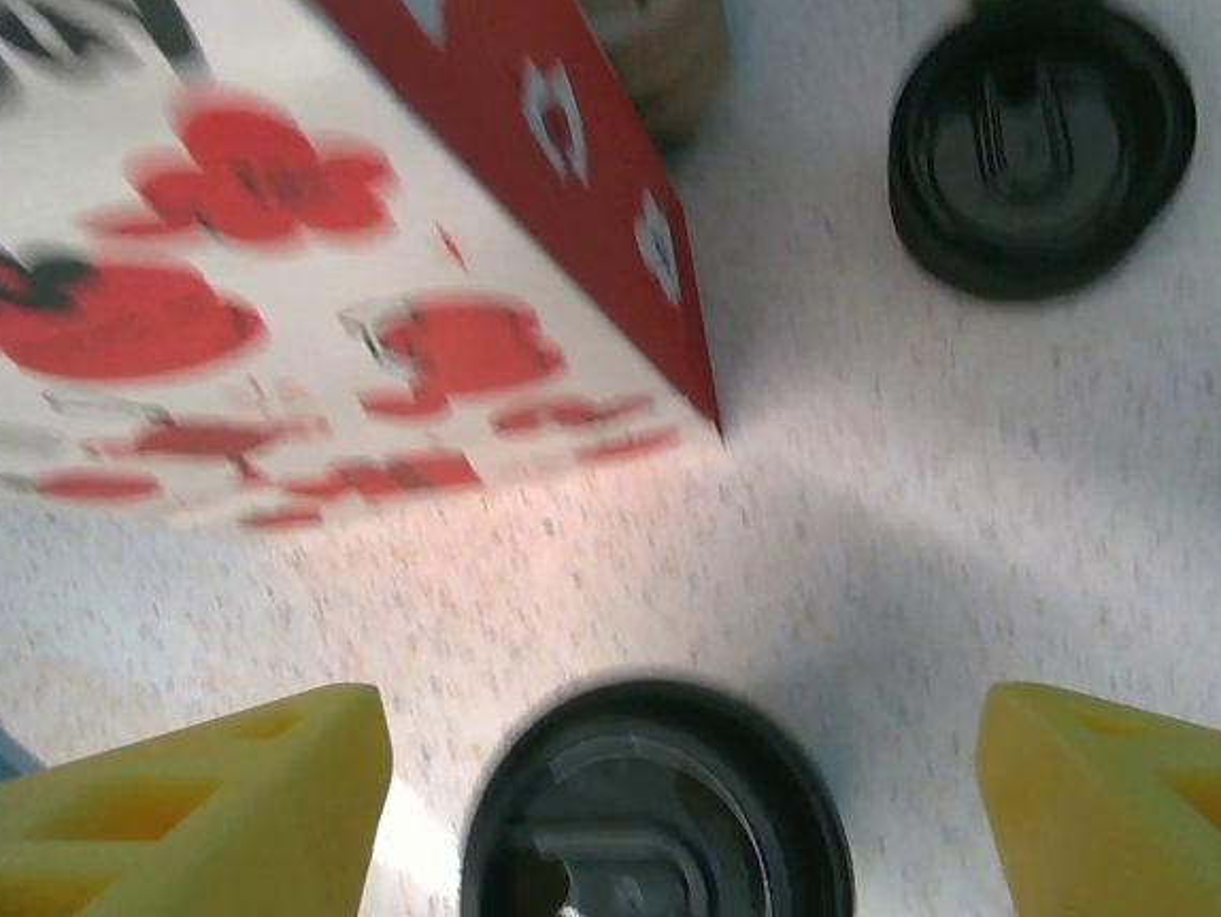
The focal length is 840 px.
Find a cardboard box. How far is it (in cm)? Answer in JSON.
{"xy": [337, 247], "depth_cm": 15.3}
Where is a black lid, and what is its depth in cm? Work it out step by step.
Location: (1041, 145)
Edges: (922, 62), (1144, 231)
Apparent span = √((1144 − 922)² + (231 − 62)²) = 279 px
Real span ≈ 8.7 cm
Distance = focal length × real span / apparent span = 840 × 8.7 / 279 = 26.2 cm
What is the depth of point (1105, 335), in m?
0.291
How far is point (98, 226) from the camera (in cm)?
13.8
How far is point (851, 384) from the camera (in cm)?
31.1
